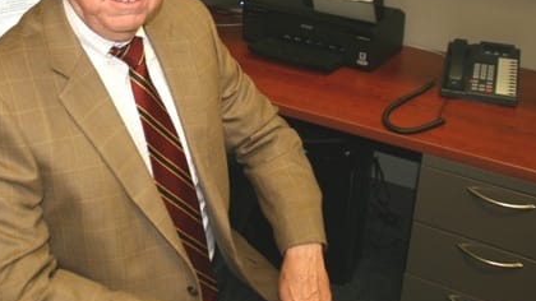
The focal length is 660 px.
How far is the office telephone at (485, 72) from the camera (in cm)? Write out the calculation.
Edge pixels: (443, 65), (519, 76)
Actual size parallel to the image plane: about 20.8 cm
Apparent size = sqrt((519 - 443)^2 + (76 - 65)^2) = 77 px
Distance from the camera = focal length * actual size / apparent size = 660 * 20.8 / 77 = 178.3 cm
